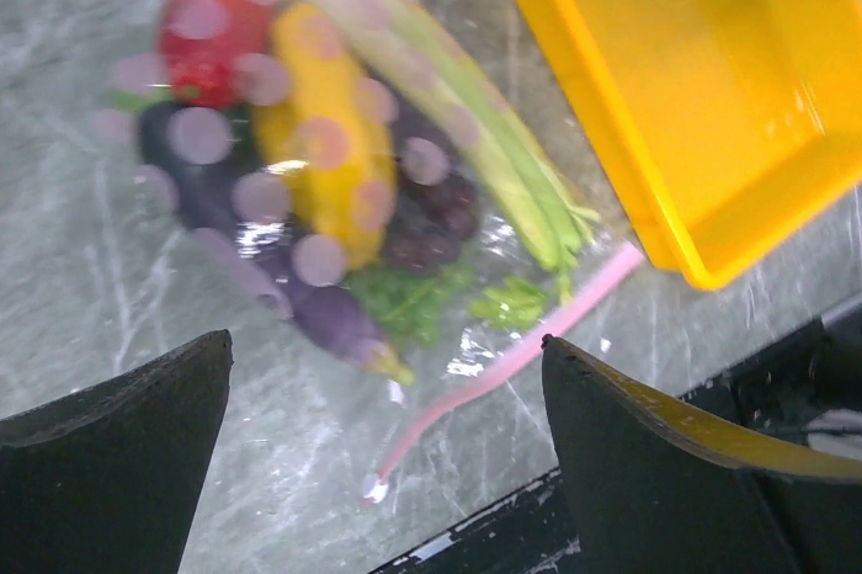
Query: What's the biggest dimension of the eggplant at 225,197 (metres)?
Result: About 0.192m.
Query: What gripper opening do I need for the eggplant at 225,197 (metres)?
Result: About 0.044m.
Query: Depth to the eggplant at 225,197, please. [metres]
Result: Approximately 0.258m.
